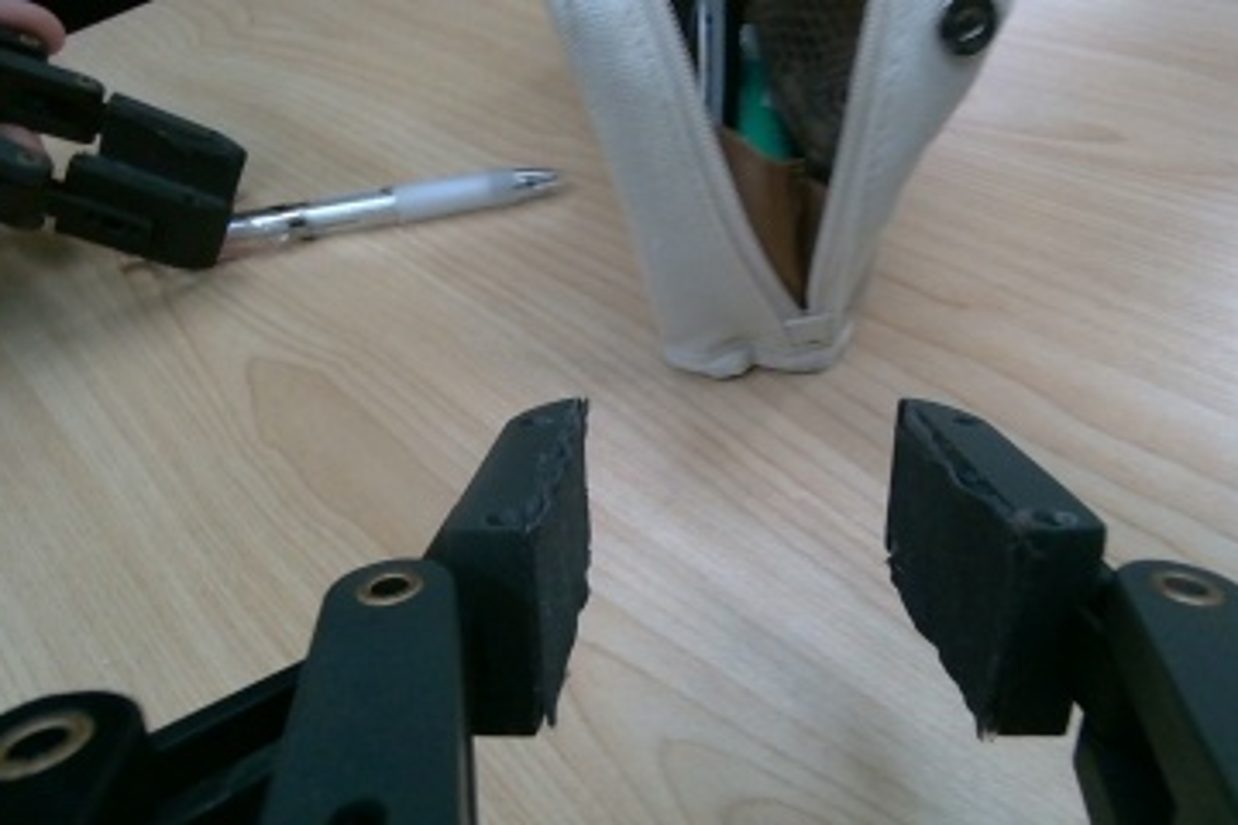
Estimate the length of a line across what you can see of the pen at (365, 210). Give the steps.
Actual size ≈ 10.6 cm
Edges: (229, 235), (553, 176)
Size in the image = sqrt((553 - 229)^2 + (235 - 176)^2) = 329 px
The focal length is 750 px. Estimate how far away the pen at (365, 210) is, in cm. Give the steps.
Distance = focal length * actual size / size in the image = 750 * 10.6 / 329 = 24.2 cm
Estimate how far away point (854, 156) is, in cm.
13.5
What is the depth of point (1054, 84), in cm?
25.4
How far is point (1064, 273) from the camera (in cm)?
19.6
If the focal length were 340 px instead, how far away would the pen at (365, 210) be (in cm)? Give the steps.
Distance = focal length * actual size / size in the image = 340 * 10.6 / 329 = 11.0 cm
